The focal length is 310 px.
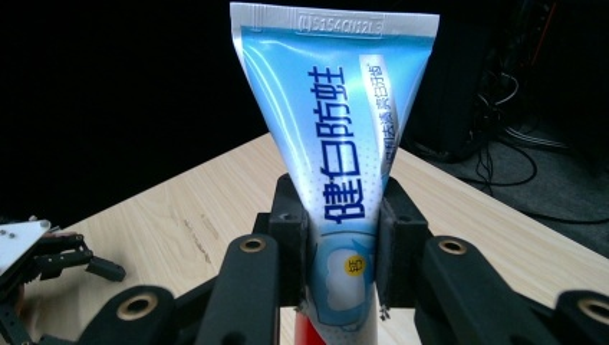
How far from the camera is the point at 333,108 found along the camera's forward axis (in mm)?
88

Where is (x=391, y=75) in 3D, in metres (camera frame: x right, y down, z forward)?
(0.026, -0.028, 0.091)

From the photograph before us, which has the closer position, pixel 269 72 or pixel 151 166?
pixel 269 72

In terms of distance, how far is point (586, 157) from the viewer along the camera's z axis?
132.9 centimetres

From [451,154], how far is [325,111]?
156.4cm

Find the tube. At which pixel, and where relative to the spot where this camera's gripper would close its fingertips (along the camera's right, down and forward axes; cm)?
(338,144), offset (0.1, -1.4, -2.7)

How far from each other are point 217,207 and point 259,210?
0.210 feet

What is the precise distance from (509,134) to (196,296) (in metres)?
1.89

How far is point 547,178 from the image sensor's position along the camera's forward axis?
136.2 cm

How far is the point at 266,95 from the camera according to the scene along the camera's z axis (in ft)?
0.29

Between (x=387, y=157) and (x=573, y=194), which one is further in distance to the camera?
(x=573, y=194)

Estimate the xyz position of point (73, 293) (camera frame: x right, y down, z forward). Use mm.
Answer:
(-274, 145, 370)

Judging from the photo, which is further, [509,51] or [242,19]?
[509,51]

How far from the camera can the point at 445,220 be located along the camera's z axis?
1.284 ft

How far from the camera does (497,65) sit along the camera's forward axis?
140.4cm

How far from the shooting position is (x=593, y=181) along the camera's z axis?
1324 millimetres

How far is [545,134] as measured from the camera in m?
1.56

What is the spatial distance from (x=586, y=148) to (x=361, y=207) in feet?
5.66
